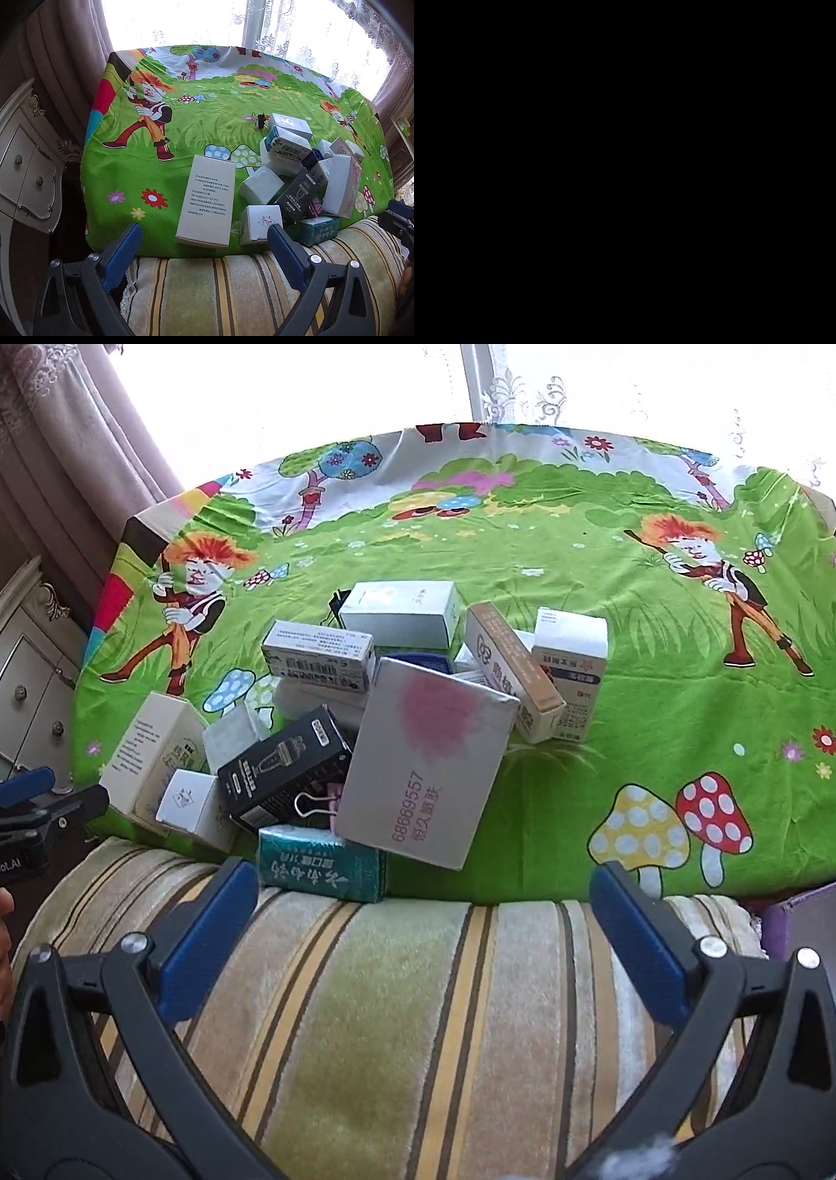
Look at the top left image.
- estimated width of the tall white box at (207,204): 50 millimetres
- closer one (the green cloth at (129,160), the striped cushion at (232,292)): the striped cushion
